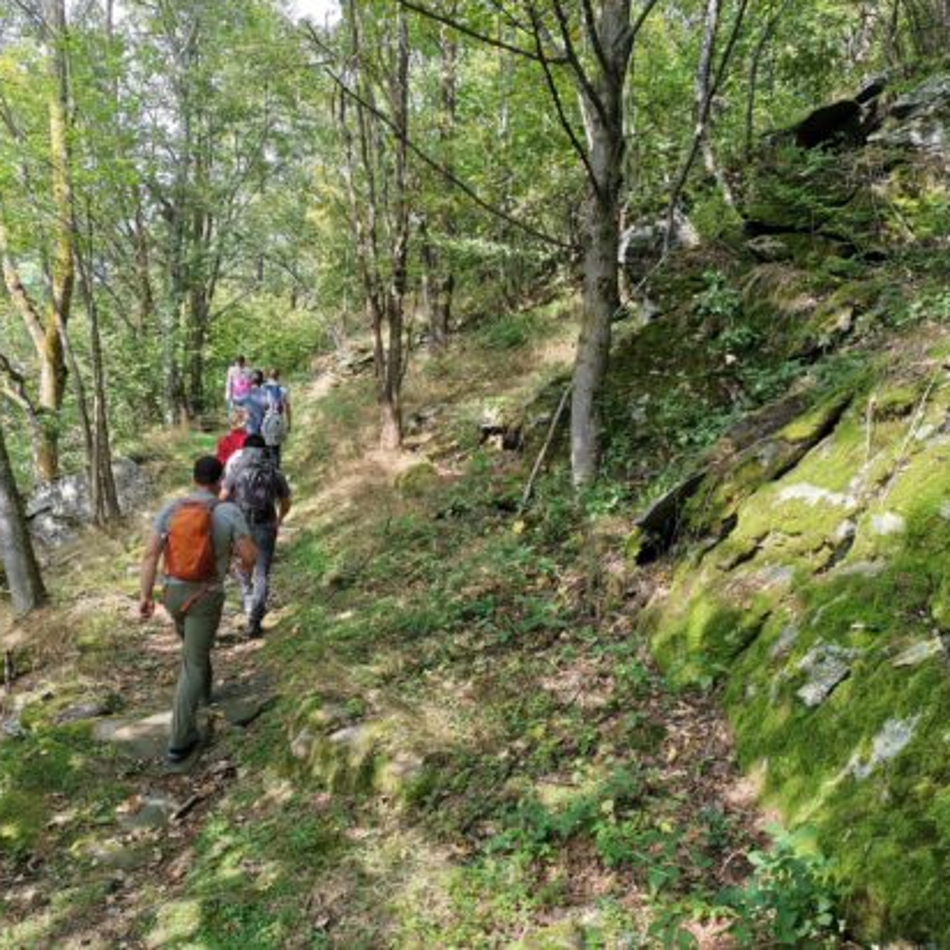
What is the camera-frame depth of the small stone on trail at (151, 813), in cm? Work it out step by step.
Edges: (119, 813), (174, 810)
True size parallel to the image plane ≈ 36.9 cm
Apparent size = √((174 − 119)² + (813 − 810)²) = 55 px
Focal length ≈ 730 px
Depth = focal length × true size / apparent size = 730 × 36.9 / 55 = 489.8 cm
